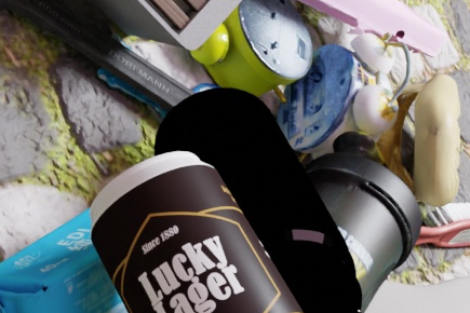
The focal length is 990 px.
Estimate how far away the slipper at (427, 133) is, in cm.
80.5
